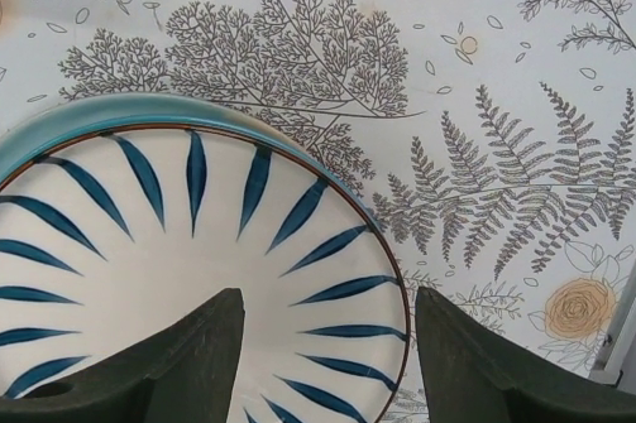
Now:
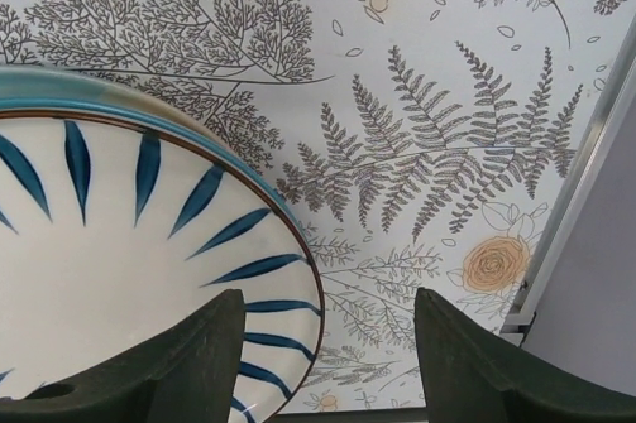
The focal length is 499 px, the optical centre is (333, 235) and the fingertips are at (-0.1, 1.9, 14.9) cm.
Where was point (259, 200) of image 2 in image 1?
[357, 216]
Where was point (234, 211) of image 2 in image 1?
[331, 228]
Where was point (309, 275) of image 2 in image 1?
[397, 299]
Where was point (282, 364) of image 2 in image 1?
[362, 395]
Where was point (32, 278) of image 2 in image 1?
[138, 286]
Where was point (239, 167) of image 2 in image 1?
[340, 183]
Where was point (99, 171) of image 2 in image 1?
[213, 182]
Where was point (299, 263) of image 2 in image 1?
[388, 285]
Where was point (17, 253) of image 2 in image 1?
[130, 259]
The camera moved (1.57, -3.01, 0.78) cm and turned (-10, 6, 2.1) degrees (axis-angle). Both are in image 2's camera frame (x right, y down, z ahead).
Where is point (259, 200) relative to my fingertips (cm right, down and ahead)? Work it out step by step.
In image 1: (357, 216)
Lens distortion: small
With the camera's turn undone = (357, 216) rotated by (10, -6, -2.1) degrees = (302, 127)
Parallax in y = 127 - 200 = -73 px
Pixels from centre = 127 - 235 = -108 px
Depth = (focal length * move down - pixels from centre * move ahead) / parallax = (499 * (-3.01) - (-108) * 0.78) / (-73) = (-1501.99 - (-84.24)) / (-73) = -1417.75 / (-73) = 19.4 cm
Right of the camera = (x - centre x) * depth / focal length = (259 - 333) * 19.4 / 499 = -2.9 cm
Down from the camera = (y - centre y) * depth / focal length = (200 - 235) * 19.4 / 499 = -1.4 cm
From the fingertips = (right, down, depth) - fingertips = (-2.9, -1.4, 19.4) - (-0.1, 1.9, 14.9) = (-2.8, -3.3, 4.5) cm
Between the fingers? no
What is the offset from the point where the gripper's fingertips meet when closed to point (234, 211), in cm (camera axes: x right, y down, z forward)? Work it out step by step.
In image 1: (331, 228)
Lens distortion: small
With the camera's turn undone = (331, 228) rotated by (10, -6, -2.1) degrees = (276, 140)
Parallax in y = 140 - 211 = -71 px
Pixels from centre = 140 - 235 = -95 px
Depth = (focal length * move down - pixels from centre * move ahead) / parallax = (499 * (-3.01) - (-95) * 0.78) / (-71) = (-1501.99 - (-74.1)) / (-71) = -1427.89 / (-71) = 20.1 cm
Right of the camera = (x - centre x) * depth / focal length = (234 - 333) * 20.1 / 499 = -4.0 cm
Down from the camera = (y - centre y) * depth / focal length = (211 - 235) * 20.1 / 499 = -1.0 cm
From the fingertips = (right, down, depth) - fingertips = (-4.0, -1.0, 20.1) - (-0.1, 1.9, 14.9) = (-3.9, -2.9, 5.2) cm
Between the fingers? no
